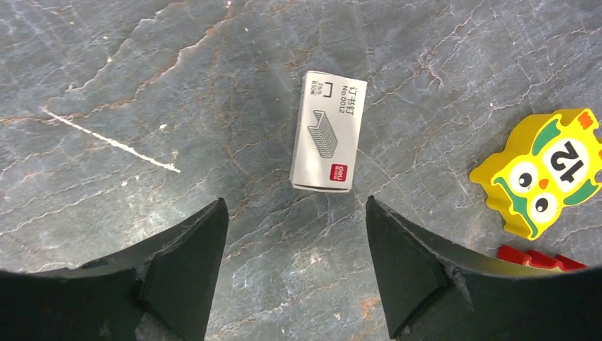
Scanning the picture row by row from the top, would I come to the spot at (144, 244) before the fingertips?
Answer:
Nope
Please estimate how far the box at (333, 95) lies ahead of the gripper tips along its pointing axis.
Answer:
4.0 cm
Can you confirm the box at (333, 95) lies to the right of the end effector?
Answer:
Yep
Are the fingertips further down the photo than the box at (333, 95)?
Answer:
Yep
